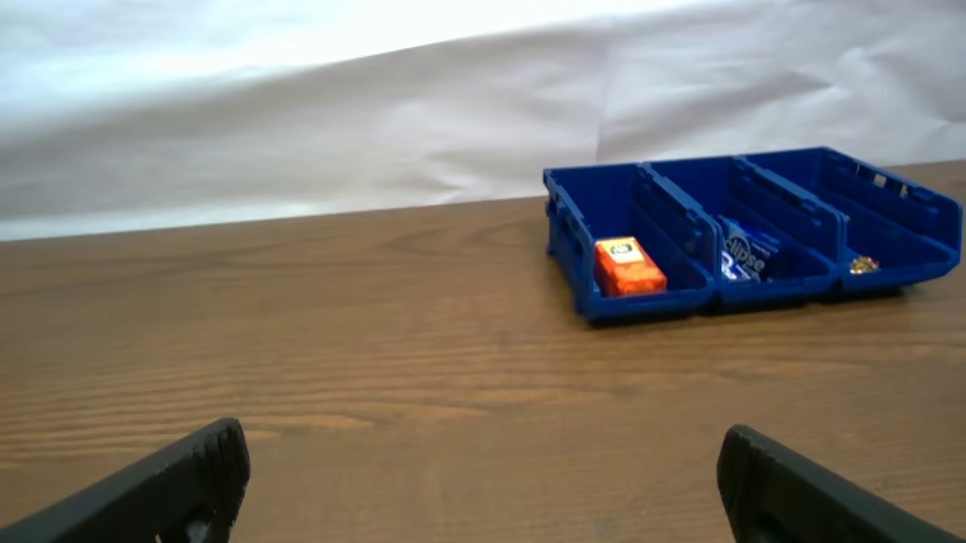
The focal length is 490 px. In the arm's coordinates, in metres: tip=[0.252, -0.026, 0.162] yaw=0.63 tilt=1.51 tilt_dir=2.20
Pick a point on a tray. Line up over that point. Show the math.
Tray: at (681, 227)
Where the gripper would land: below the image
Offset right in the image ≈ 0.150 m
Offset up in the image ≈ 0.310 m
Image right, in the arm's axes = (cos(yaw), sin(yaw)) = (cos(0.63), sin(0.63)) = (0.808, 0.589)
Image up, in the arm's axes = (-sin(yaw), cos(yaw)) = (-0.589, 0.808)
Move = offset right × image right + offset up × image up = 0.150 × (0.808, 0.589) + 0.310 × (-0.589, 0.808) = (-0.061, 0.339) m
Goal = tip + move = (0.252, -0.026) + (-0.061, 0.339) = (0.191, 0.313) m
Length of the move = √((-0.061)² + 0.339²) = 0.344 m
Lined up before the move (within 0.02 m)? 0.344 ≥ 0.02, so no
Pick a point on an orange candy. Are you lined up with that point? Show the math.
Orange candy: at (630, 267)
Where the gripper would land: below the image
Offset right in the image ≈ 0.104 m
Offset up in the image ≈ 0.280 m
Image right, in the arm's axes = (cos(yaw), sin(yaw)) = (cos(0.63), sin(0.63)) = (0.808, 0.589)
Image up, in the arm's axes = (-sin(yaw), cos(yaw)) = (-0.589, 0.808)
Move = offset right × image right + offset up × image up = 0.104 × (0.808, 0.589) + 0.280 × (-0.589, 0.808) = (-0.081, 0.287) m
Goal = tip + move = (0.252, -0.026) + (-0.081, 0.287) = (0.171, 0.261) m
Length of the move = √((-0.081)² + 0.287²) = 0.298 m
Lined up (within 0.02 m)? 0.298 ≥ 0.02, so no
